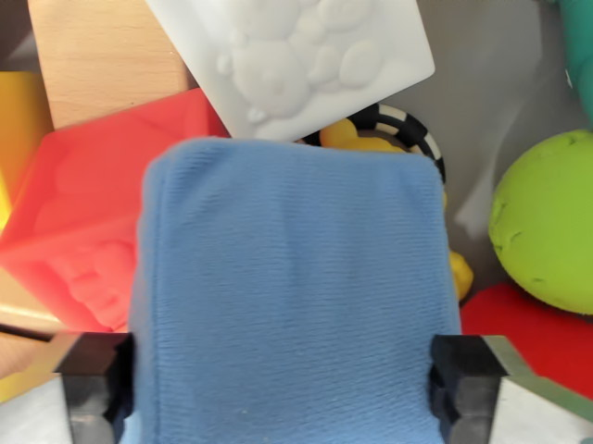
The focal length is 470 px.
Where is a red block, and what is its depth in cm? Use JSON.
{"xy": [69, 236], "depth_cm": 11.8}
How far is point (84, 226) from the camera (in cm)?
11.9
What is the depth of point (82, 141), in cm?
14.6
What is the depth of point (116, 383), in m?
0.091
